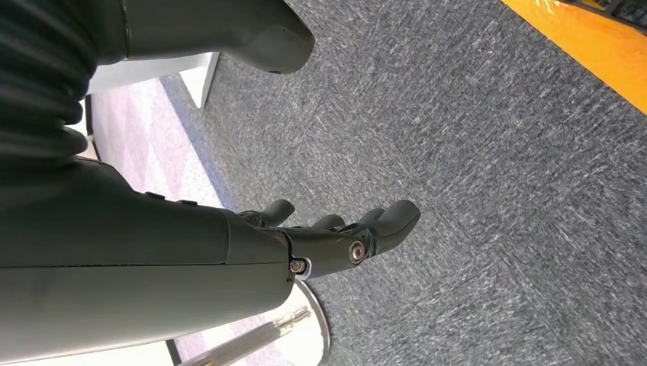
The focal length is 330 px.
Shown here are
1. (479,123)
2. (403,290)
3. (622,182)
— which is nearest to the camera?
(622,182)

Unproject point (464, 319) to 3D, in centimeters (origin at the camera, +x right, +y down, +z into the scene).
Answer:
(25.9, 24.2, 59.5)

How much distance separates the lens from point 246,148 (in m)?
1.043

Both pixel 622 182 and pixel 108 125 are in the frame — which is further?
pixel 108 125

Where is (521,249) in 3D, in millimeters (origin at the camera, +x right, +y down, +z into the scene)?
(307, 96, 502)

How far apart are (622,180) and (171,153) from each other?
1.551 meters

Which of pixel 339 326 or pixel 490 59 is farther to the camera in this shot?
pixel 339 326

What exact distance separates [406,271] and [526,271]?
226 mm

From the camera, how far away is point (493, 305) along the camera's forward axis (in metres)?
0.551

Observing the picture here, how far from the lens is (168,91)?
1405mm

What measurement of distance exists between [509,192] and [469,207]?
0.069 metres

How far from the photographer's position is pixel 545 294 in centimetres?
48.8

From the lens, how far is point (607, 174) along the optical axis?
41.1cm

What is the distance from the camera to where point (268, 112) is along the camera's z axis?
36.15 inches

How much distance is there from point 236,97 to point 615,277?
97.6 centimetres

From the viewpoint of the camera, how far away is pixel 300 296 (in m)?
0.944

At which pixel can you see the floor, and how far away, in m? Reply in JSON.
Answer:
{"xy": [488, 152], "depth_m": 0.511}

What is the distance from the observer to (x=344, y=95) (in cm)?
70.7
